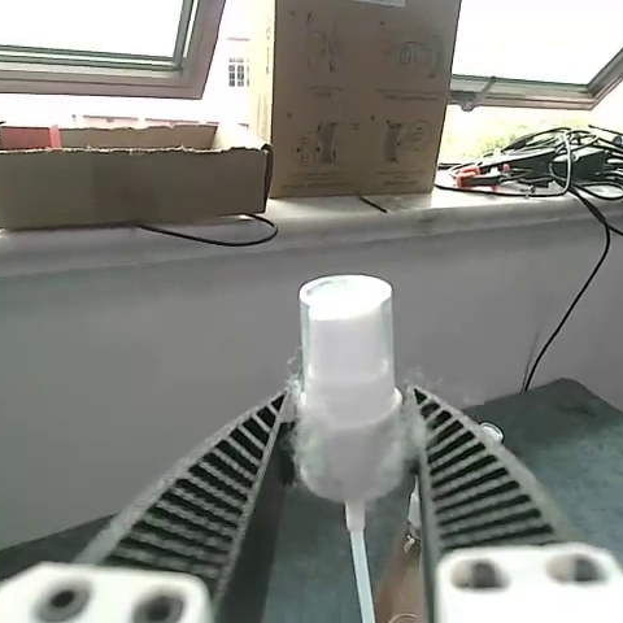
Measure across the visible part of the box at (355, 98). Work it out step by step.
Actual size ≈ 19.7 cm
Edges: (251, 98), (448, 98)
Size in pixels = 448 - 251 = 197 px
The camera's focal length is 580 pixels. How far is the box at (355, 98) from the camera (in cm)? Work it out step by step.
Distance from the camera = focal length · actual size / size in pixels = 580 · 19.7 / 197 = 58.0 cm
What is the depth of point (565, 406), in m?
0.730
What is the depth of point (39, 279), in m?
0.424
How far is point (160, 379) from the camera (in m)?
0.496
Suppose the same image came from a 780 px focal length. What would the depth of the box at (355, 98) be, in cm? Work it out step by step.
Distance from the camera = focal length · actual size / size in pixels = 780 · 19.7 / 197 = 78.0 cm
